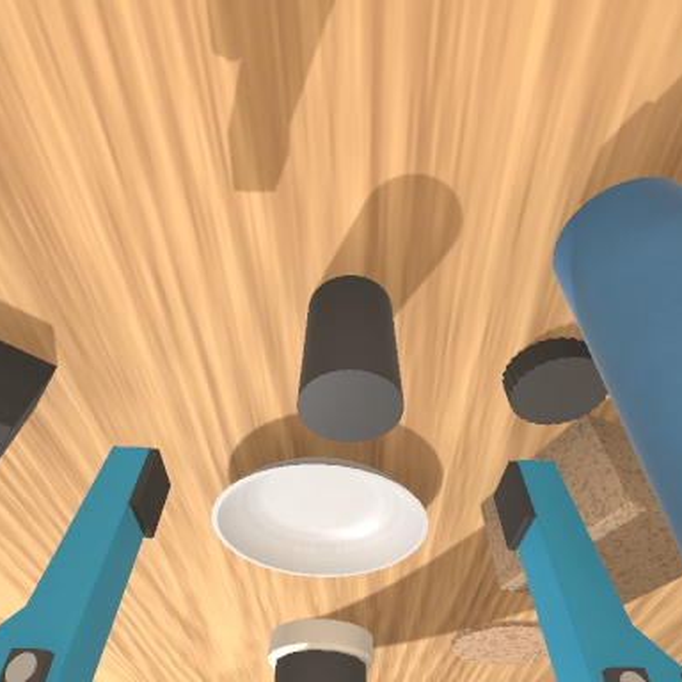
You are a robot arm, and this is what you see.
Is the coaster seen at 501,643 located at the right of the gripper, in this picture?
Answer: yep
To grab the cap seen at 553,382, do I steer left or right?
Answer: right
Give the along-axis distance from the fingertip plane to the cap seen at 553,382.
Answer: 6.1 cm
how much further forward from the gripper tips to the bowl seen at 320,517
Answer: 6.9 cm
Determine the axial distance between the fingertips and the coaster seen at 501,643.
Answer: 6.8 cm
